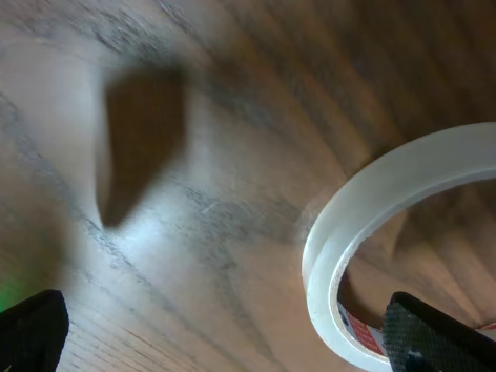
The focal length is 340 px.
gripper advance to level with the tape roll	0.3 inches
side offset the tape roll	2.4 inches to the right
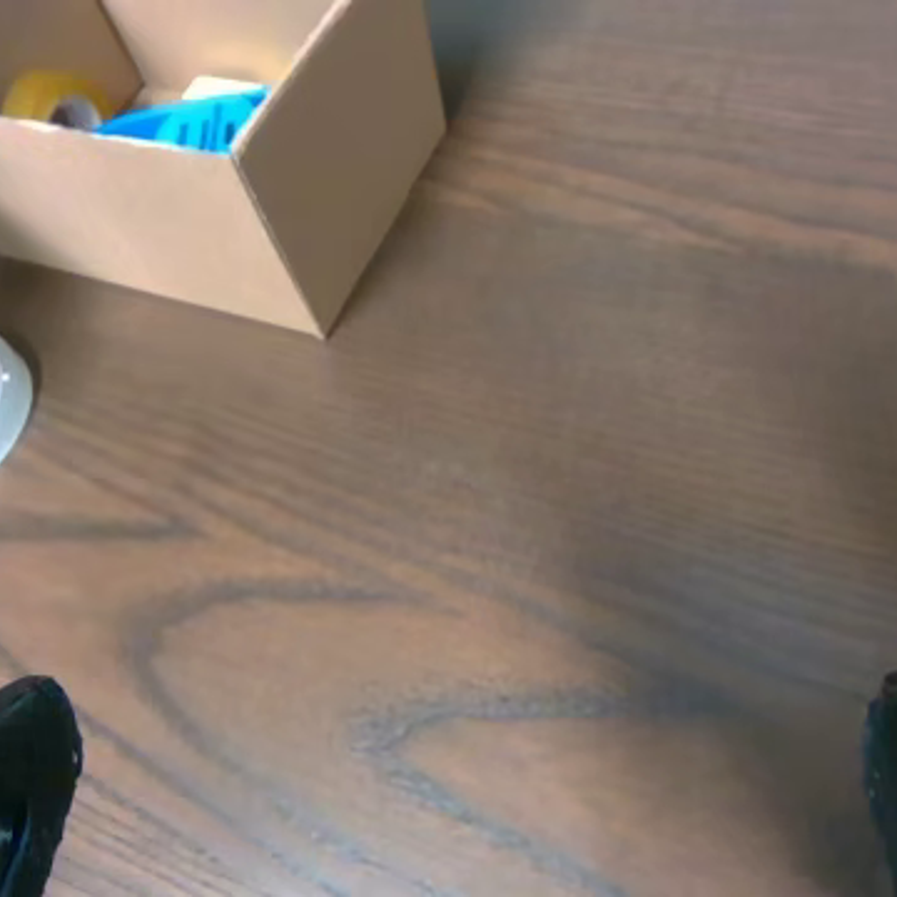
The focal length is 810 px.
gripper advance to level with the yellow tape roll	13.5 inches
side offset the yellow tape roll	7.7 inches to the left
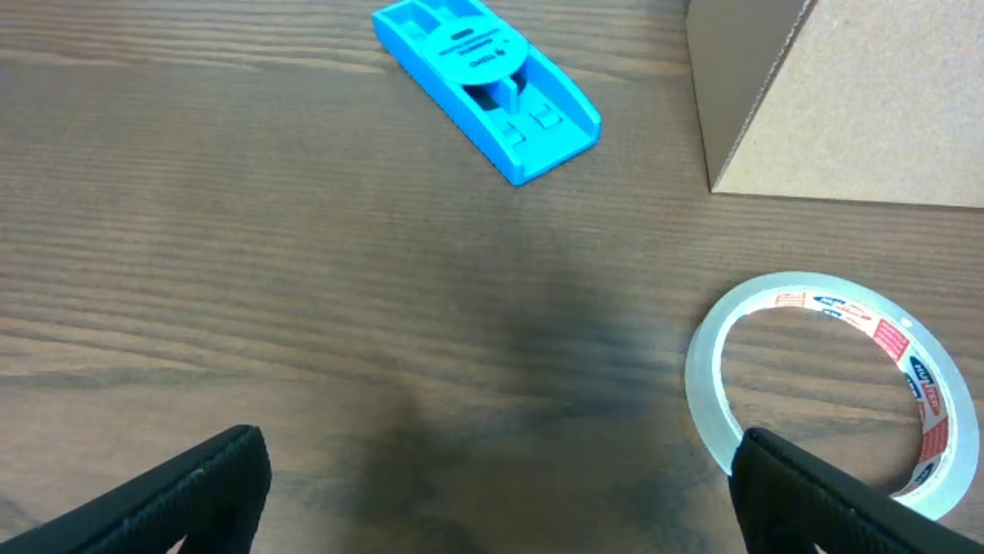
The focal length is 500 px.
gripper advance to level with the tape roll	4.0 inches
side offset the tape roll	5.1 inches to the right
